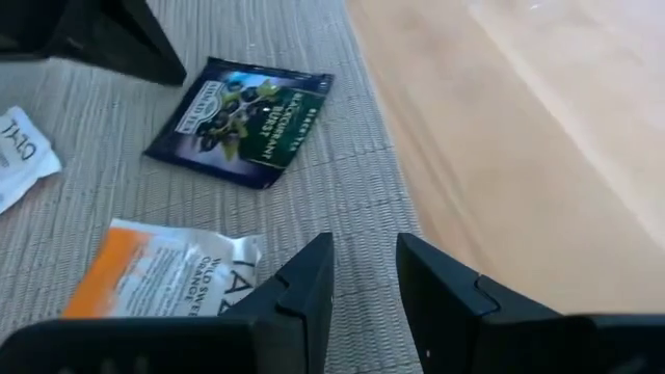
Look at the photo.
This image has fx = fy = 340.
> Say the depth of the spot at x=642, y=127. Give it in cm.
The depth is 13.0 cm.
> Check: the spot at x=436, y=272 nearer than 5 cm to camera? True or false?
False.
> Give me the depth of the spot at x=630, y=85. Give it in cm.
The spot at x=630, y=85 sits about 13.9 cm away.
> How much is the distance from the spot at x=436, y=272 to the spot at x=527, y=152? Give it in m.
Around 0.085 m, point to point.
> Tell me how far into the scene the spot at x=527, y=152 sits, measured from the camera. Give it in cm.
Estimated at 13.4 cm.
